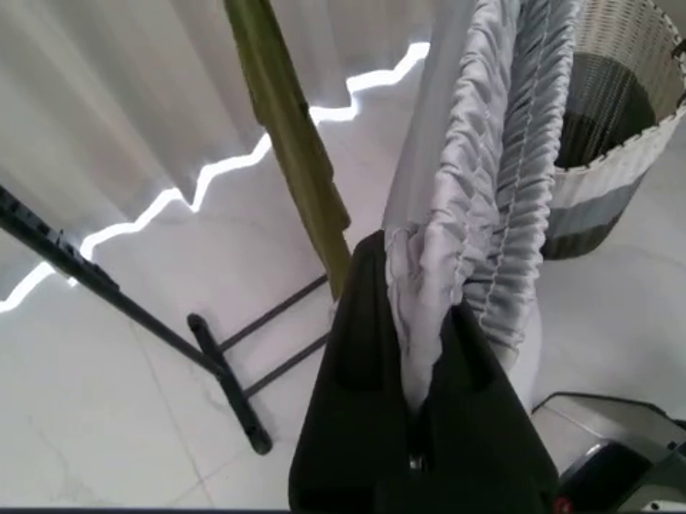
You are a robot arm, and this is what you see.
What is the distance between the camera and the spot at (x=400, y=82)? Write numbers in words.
Five feet.
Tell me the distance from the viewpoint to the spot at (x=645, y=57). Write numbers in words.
Three feet.
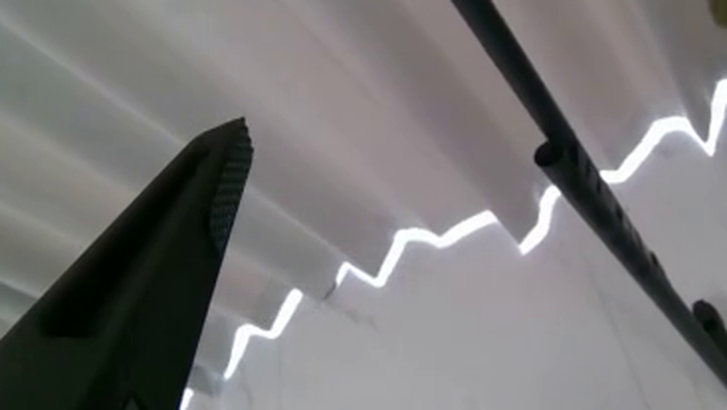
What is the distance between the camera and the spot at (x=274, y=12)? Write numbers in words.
Three feet.
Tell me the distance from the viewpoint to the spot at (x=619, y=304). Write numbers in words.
Four feet.
